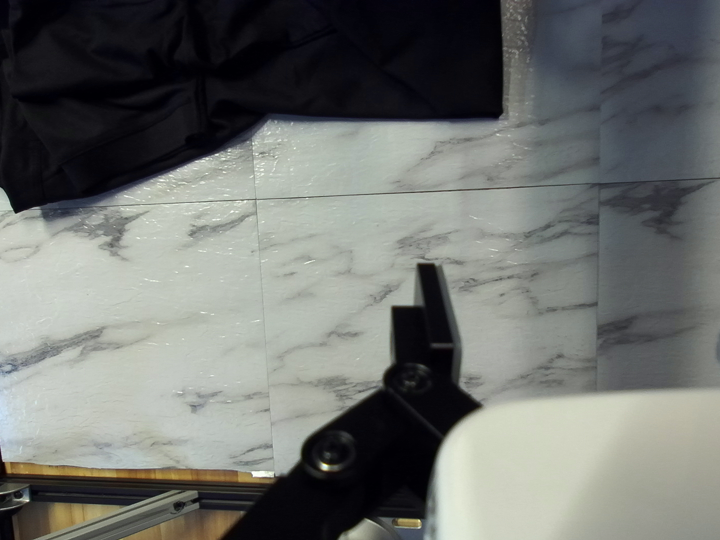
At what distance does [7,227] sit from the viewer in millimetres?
536

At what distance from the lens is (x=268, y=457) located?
52.7 cm

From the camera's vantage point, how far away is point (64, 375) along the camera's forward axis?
0.549 meters

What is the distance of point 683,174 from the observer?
17.24 inches

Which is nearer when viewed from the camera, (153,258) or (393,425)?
(393,425)

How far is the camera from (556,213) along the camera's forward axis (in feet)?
1.499

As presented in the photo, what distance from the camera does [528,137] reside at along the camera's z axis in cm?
45.2

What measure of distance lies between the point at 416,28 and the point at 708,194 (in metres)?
0.281

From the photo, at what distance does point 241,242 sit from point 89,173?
0.150 m

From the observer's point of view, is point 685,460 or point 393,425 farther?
point 393,425

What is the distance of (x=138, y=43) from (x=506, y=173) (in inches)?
13.12

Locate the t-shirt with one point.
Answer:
[302, 65]

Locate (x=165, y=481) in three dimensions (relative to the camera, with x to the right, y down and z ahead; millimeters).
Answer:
(-200, 219, 548)

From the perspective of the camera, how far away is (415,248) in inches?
18.84

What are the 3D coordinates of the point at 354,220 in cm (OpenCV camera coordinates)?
(-0.5, -4.5, 48.3)

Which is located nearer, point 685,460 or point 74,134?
point 685,460

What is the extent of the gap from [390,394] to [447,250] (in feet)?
1.264

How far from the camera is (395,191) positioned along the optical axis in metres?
0.475
